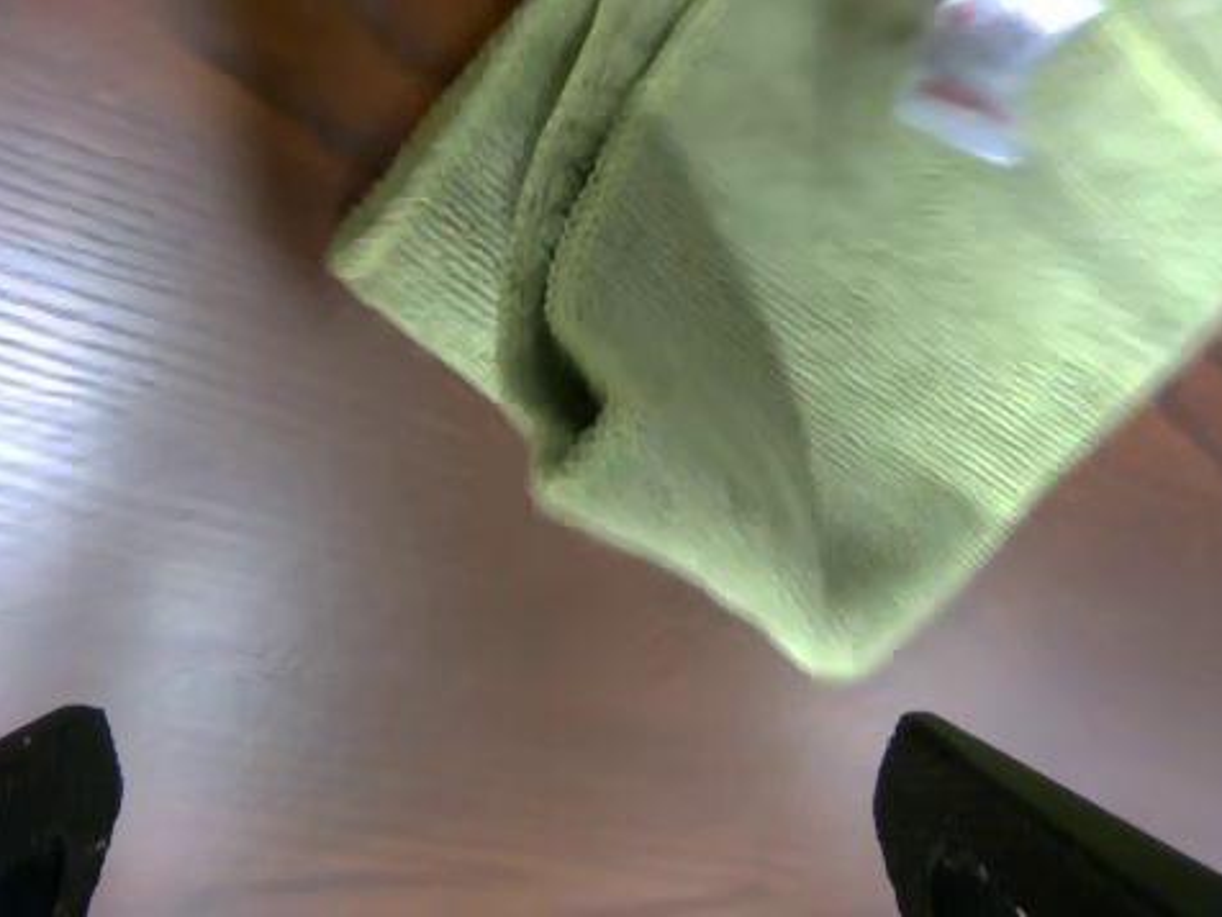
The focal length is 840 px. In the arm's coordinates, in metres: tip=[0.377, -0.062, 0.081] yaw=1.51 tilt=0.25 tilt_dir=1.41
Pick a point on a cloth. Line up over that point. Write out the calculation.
Cloth: at (817, 330)
Going straight down, the gripper lands at: (382, 428)
Error right in the image: about 0.084 m
Error up in the image: about 0.020 m
Image right, in the arm's axes = (cos(yaw), sin(yaw)) = (cos(1.51), sin(1.51)) = (0.061, 0.998)
Image up, in the arm's axes = (-sin(yaw), cos(yaw)) = (-0.998, 0.061)
Move = error right * image right + error up * image up = 0.084 * (0.061, 0.998) + 0.020 * (-0.998, 0.061) = (-0.015, 0.085) m
New position = tip + move = (0.377, -0.062) + (-0.015, 0.085) = (0.362, 0.023) m
Length of the move = sqrt((-0.015)^2 + 0.085^2) = 0.086 m
Lined up already (within 0.02 m)? 0.086 >= 0.02, so no
